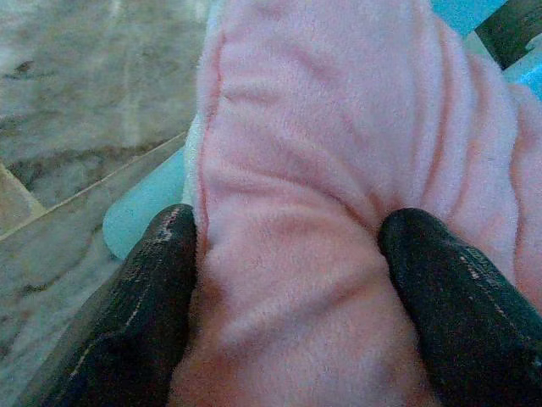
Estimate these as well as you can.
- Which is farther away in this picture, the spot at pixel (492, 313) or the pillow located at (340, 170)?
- The pillow located at (340, 170)
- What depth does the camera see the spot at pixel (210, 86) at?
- 92 millimeters
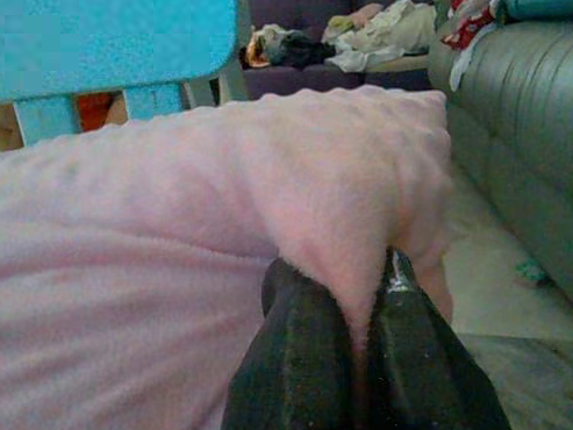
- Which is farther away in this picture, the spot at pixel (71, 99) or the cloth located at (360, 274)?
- The spot at pixel (71, 99)
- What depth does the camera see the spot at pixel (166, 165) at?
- 123 millimeters
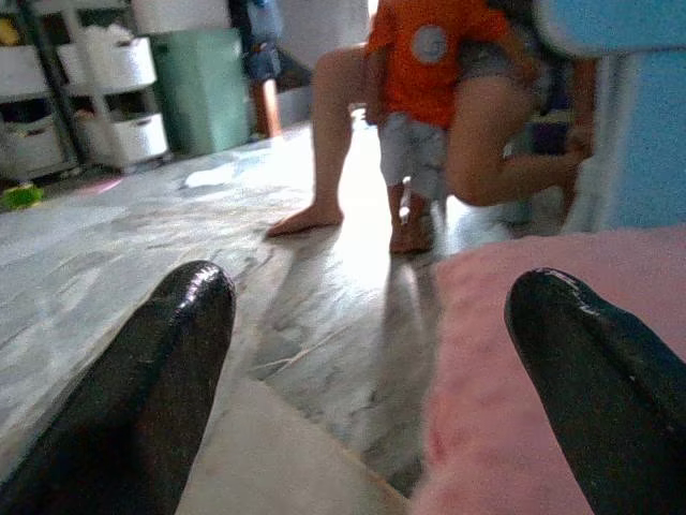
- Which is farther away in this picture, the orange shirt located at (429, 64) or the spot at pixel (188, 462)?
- The orange shirt located at (429, 64)
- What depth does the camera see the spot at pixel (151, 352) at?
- 65 millimeters
